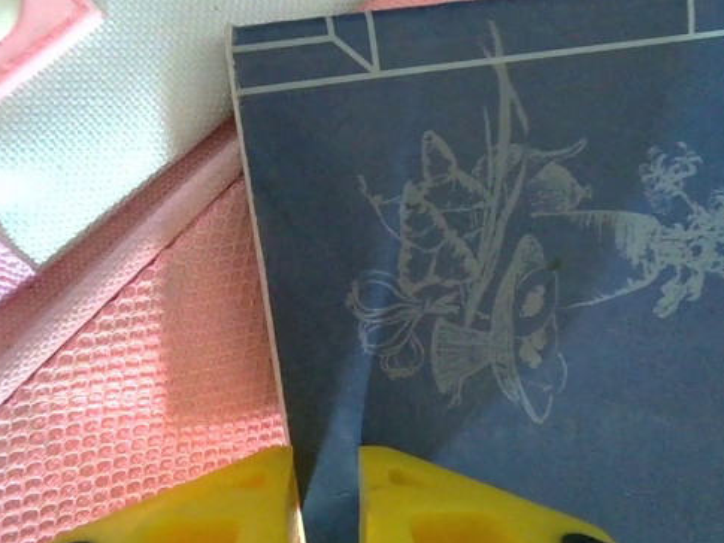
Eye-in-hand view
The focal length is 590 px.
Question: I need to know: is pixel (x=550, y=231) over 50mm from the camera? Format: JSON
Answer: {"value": true}

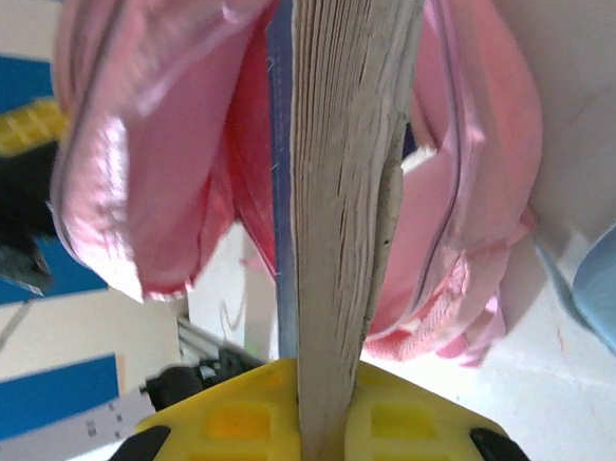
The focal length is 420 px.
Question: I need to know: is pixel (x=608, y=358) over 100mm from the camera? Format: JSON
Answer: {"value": true}

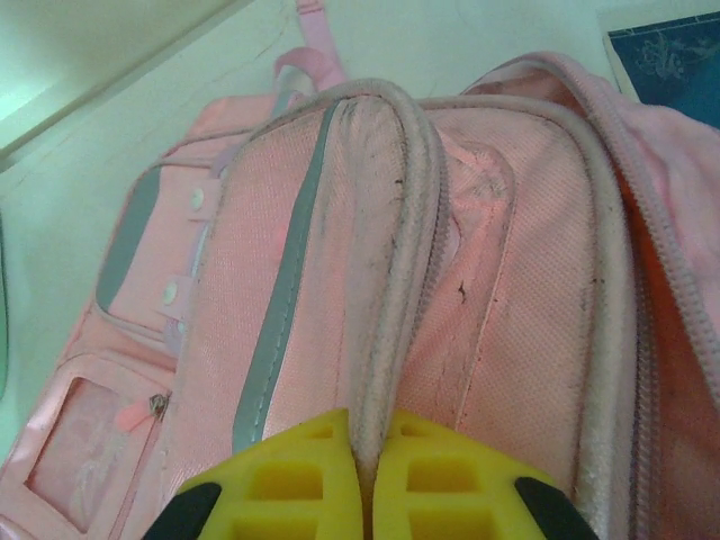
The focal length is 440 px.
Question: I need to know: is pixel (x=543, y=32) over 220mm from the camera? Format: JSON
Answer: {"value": true}

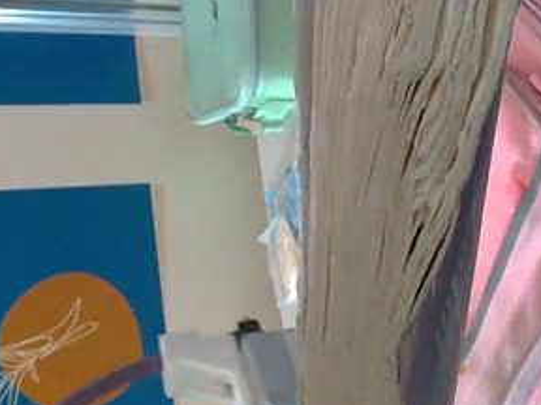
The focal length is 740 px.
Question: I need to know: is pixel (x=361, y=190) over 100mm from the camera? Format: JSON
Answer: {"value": false}

